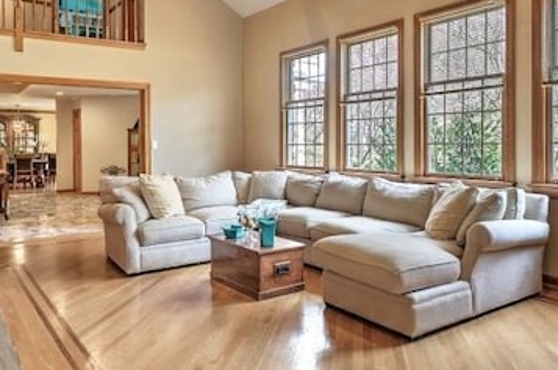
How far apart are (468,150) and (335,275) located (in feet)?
6.69

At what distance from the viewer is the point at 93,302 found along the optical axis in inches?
146

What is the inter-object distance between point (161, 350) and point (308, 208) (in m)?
2.88

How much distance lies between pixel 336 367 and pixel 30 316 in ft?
7.09

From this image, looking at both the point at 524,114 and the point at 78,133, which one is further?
the point at 78,133

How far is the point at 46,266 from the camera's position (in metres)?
4.78

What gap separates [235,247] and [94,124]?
8096 millimetres

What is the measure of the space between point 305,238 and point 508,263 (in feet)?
6.00

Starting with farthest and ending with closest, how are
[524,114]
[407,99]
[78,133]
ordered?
[78,133] > [407,99] > [524,114]

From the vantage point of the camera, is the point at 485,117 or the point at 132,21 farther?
the point at 132,21

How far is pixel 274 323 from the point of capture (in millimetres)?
3306

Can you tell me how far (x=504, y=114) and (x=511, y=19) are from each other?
80 cm

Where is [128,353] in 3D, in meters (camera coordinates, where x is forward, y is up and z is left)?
(2.84, -0.95, 0.85)

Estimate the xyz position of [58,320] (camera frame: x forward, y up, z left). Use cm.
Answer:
(334, -91, 148)

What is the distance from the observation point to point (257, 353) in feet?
9.37

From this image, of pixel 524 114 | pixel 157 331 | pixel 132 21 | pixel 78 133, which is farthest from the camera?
pixel 78 133

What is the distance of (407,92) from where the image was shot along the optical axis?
5148mm

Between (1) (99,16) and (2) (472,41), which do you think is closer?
(2) (472,41)

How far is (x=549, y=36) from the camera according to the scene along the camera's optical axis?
4.06 metres

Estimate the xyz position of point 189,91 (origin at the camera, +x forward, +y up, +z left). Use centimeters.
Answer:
(732, 139, 132)

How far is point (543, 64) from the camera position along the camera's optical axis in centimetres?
406

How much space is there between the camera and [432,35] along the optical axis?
16.4ft

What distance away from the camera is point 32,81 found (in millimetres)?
6046
